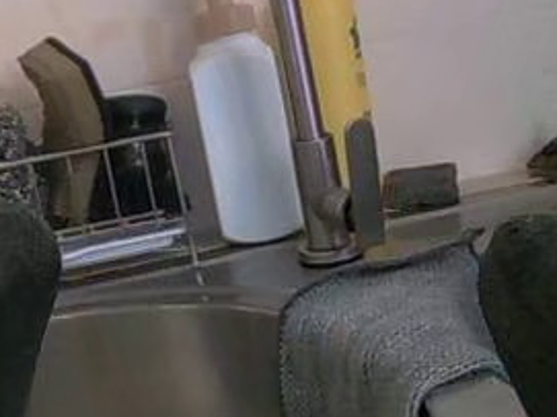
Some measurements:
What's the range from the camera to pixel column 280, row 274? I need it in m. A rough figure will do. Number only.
0.51
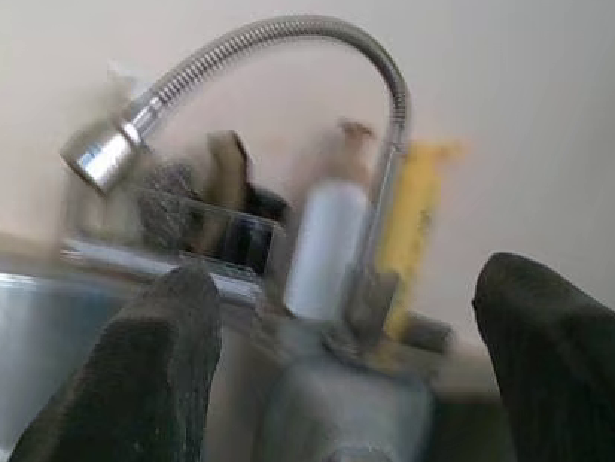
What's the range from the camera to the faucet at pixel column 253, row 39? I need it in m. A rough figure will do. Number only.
0.42
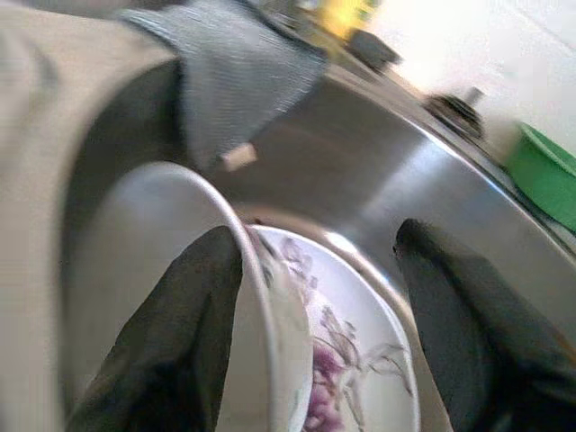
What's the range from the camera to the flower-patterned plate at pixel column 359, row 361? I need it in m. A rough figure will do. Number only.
0.28
